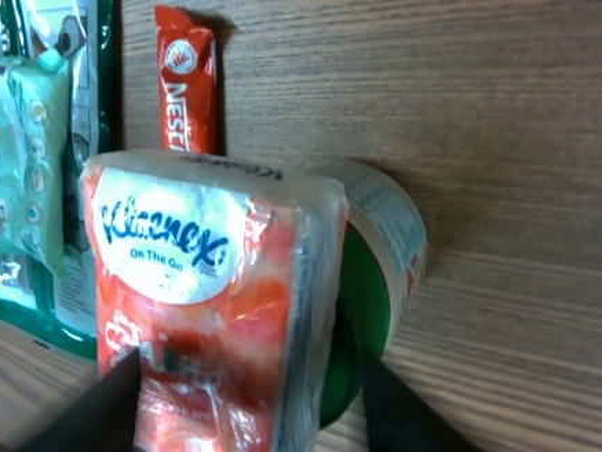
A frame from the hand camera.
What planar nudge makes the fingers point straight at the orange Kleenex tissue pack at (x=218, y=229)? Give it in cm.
left: 0.6, up: 3.3
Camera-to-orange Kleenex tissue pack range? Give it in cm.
8.1
